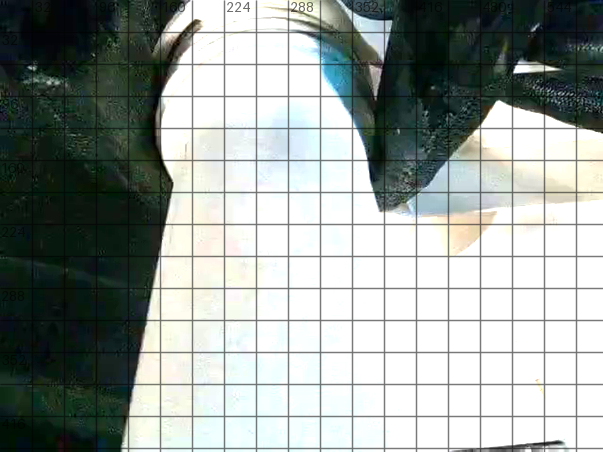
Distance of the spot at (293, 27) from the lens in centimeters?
around 8 cm
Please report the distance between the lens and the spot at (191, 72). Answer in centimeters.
around 7 cm
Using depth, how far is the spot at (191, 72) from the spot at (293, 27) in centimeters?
around 2 cm
